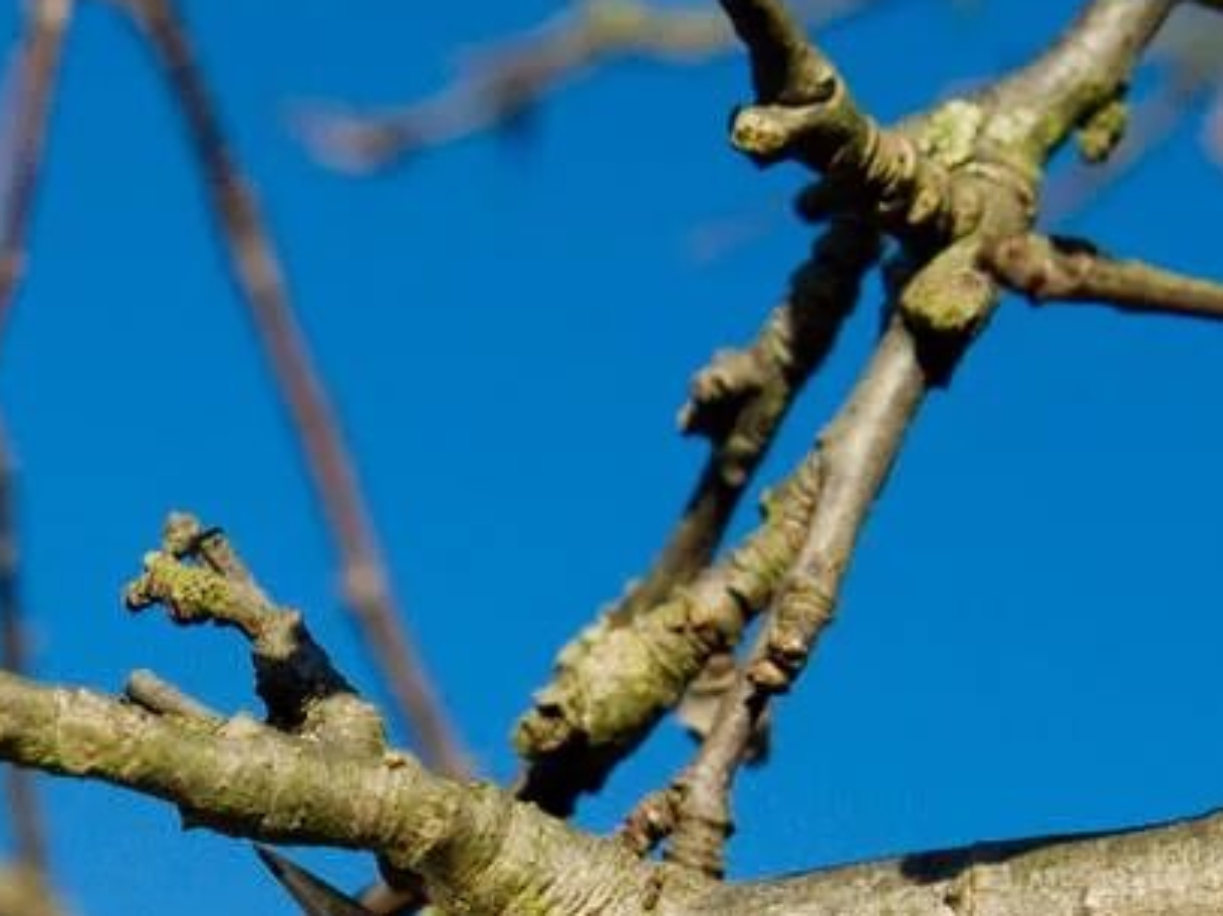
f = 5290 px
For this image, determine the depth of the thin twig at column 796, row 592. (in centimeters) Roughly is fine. 57
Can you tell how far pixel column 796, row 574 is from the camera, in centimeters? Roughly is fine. 58
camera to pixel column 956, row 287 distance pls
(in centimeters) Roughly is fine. 59
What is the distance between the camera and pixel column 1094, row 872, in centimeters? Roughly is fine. 53
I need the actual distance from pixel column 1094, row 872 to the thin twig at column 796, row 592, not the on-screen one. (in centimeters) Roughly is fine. 6
